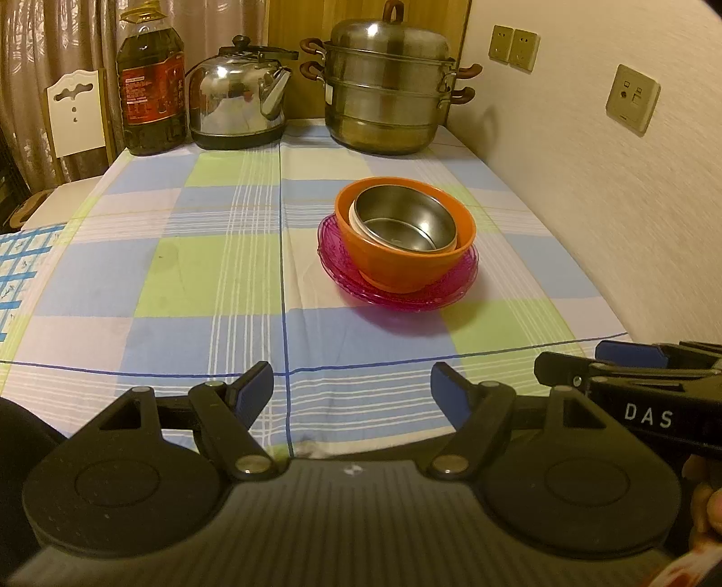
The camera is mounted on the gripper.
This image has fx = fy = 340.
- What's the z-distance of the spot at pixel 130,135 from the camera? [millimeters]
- about 565 mm
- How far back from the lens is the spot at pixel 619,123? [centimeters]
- about 33.7 cm
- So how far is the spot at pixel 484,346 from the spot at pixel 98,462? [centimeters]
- about 35.4 cm
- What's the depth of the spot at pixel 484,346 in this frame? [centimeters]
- about 34.1 cm
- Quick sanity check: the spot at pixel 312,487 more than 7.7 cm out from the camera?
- no
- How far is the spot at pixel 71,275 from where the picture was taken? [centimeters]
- about 34.5 cm
